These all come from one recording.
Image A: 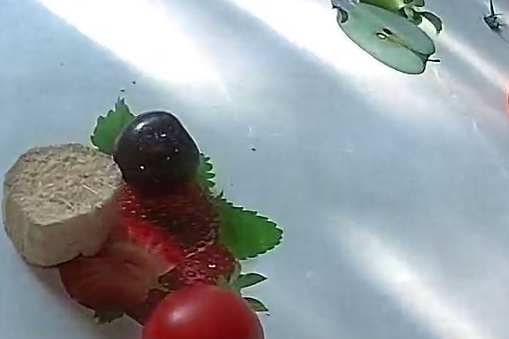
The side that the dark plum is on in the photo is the left.
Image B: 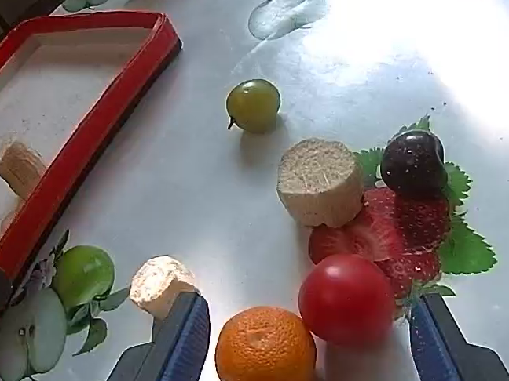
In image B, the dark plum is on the right.
